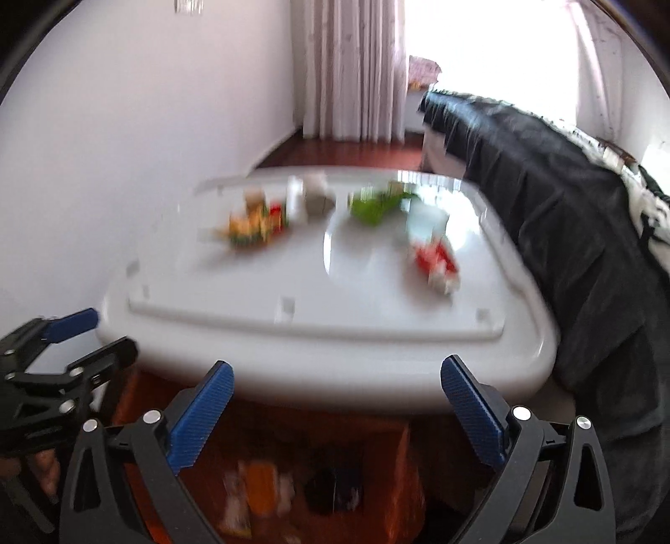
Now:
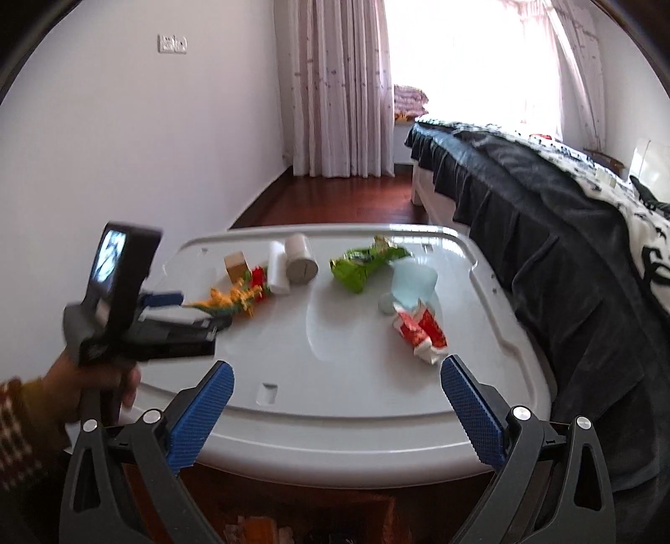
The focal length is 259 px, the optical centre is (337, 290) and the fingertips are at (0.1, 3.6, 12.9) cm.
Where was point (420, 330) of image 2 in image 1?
[435, 259]
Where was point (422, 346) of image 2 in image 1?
[435, 276]
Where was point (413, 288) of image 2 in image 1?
[426, 226]
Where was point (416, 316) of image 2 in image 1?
[429, 250]
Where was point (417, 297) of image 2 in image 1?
[430, 233]
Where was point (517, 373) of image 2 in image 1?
[524, 311]
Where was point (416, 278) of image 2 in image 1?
[429, 217]
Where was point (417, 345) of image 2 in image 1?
[431, 275]
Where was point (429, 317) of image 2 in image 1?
[441, 252]
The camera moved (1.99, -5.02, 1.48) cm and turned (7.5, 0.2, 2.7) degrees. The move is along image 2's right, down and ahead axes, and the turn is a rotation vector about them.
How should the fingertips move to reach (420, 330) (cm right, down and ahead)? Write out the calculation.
In image 1: (435, 259)
Lens distortion: too large to triangulate
Estimated depth ~ 27.5 cm
Right of the camera ~ 9.3 cm
Down from the camera ~ 4.5 cm
From the fingertips = (right, down, depth) - fingertips = (9.3, 4.5, 27.5) - (0.1, 3.6, 12.9) = (9.2, 0.9, 14.6) cm
Between the fingers? no
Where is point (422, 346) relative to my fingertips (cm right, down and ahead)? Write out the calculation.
In image 1: (435, 276)
Lens distortion: too large to triangulate
Estimated depth ~ 26.4 cm
Right of the camera ~ 9.1 cm
Down from the camera ~ 6.0 cm
From the fingertips = (right, down, depth) - fingertips = (9.1, 6.0, 26.4) - (0.1, 3.6, 12.9) = (9.0, 2.4, 13.5) cm
Between the fingers? no
